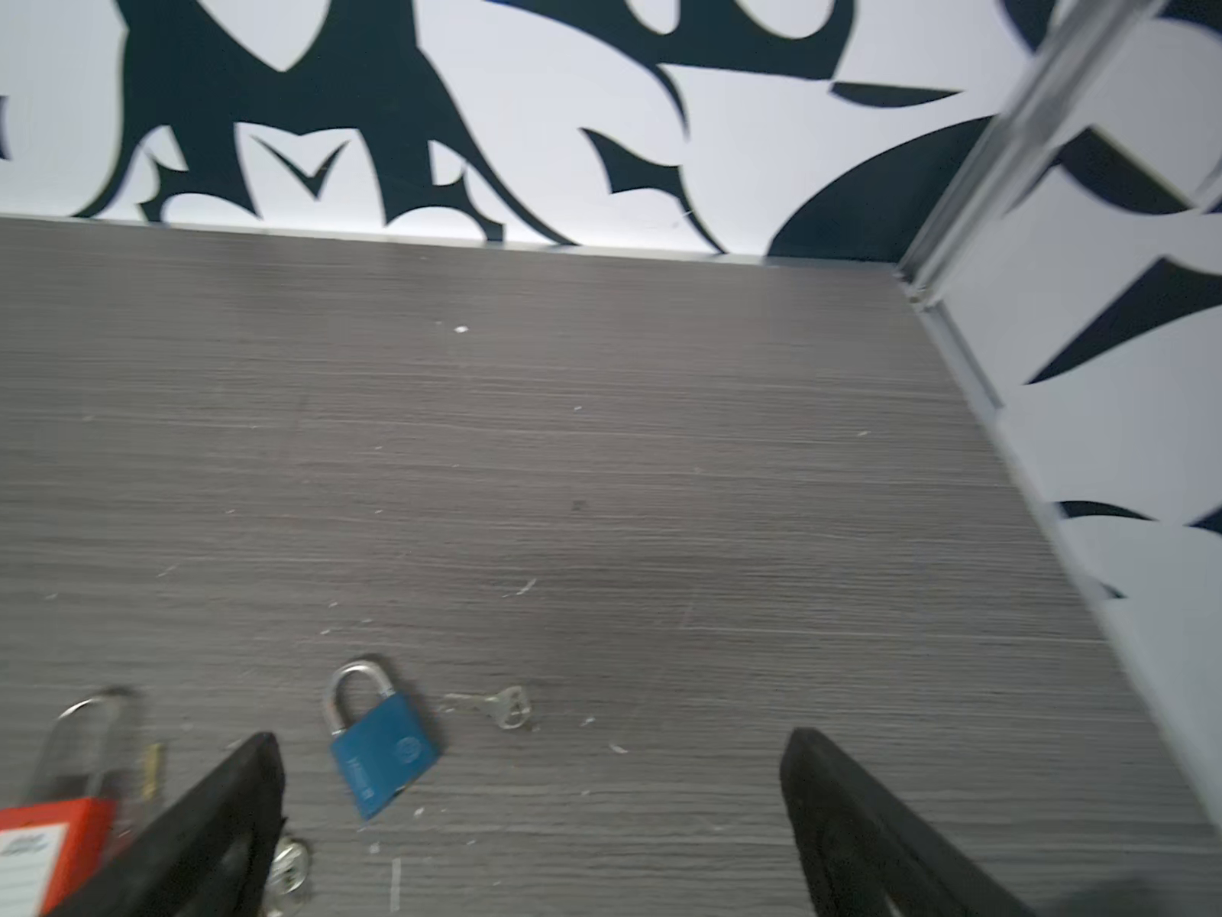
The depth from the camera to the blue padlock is 9.1 inches.
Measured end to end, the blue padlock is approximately 2.5 inches.
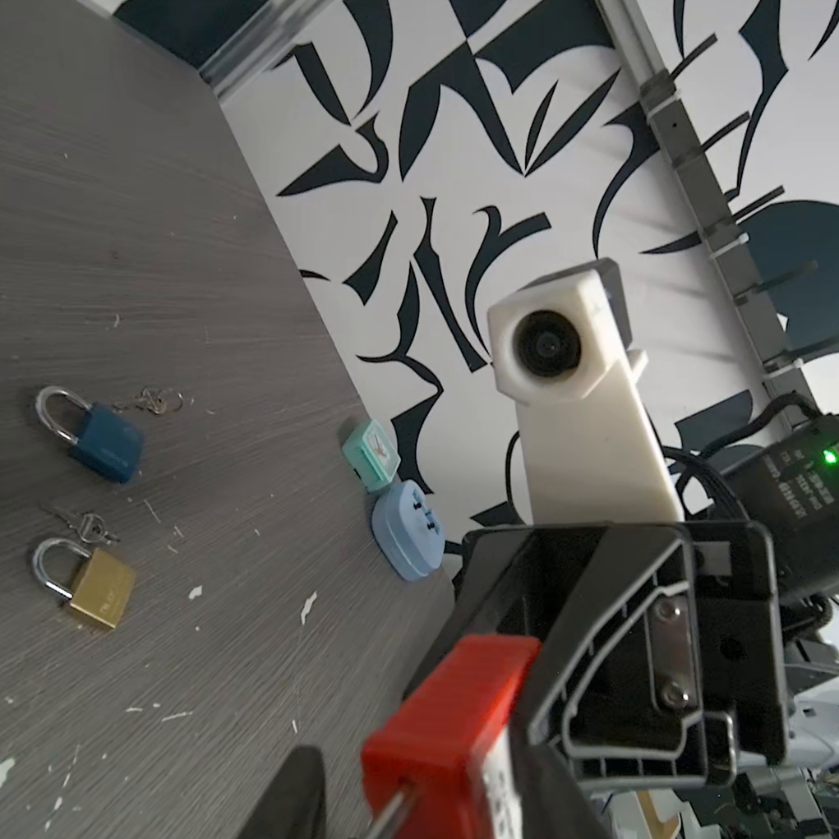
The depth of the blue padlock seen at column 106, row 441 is 13.0 inches.
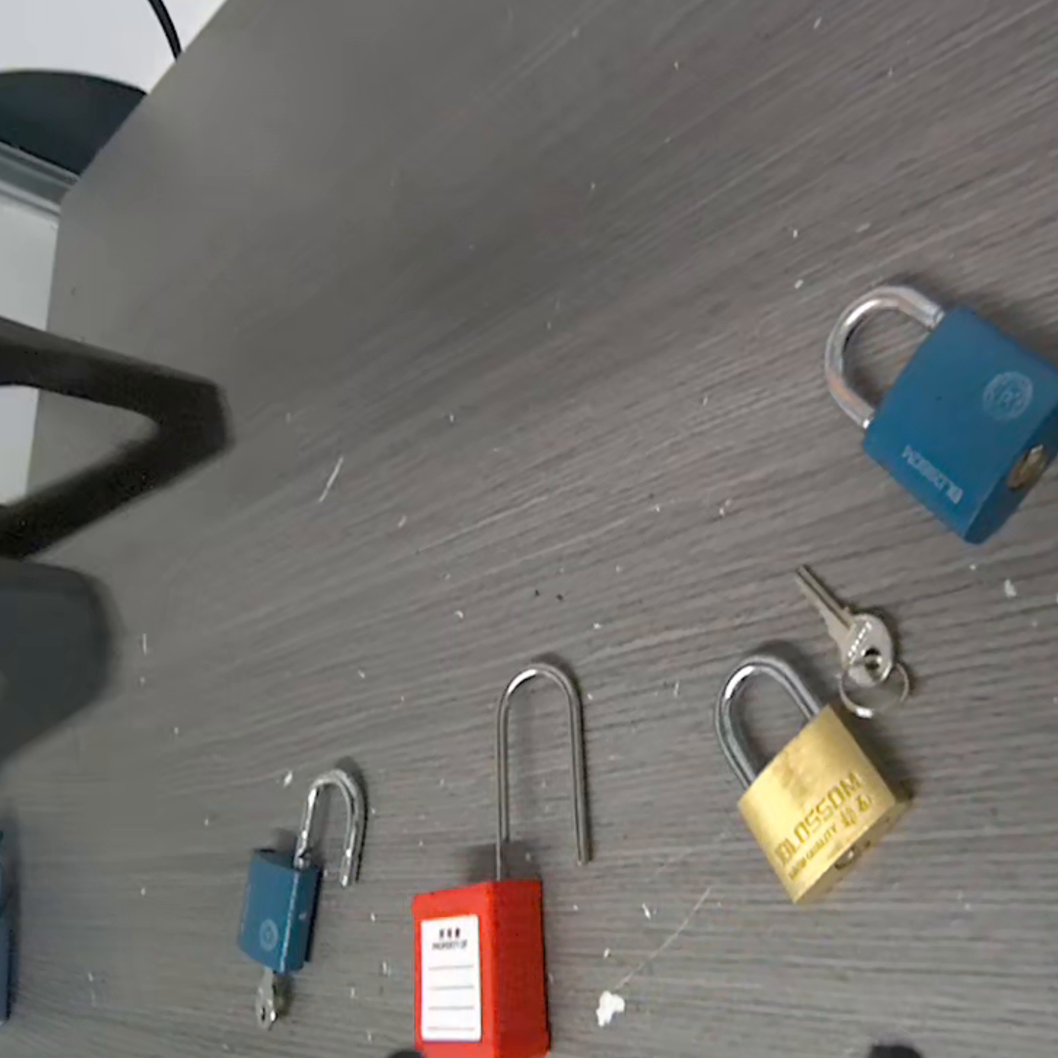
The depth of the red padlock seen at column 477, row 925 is 10.9 inches.
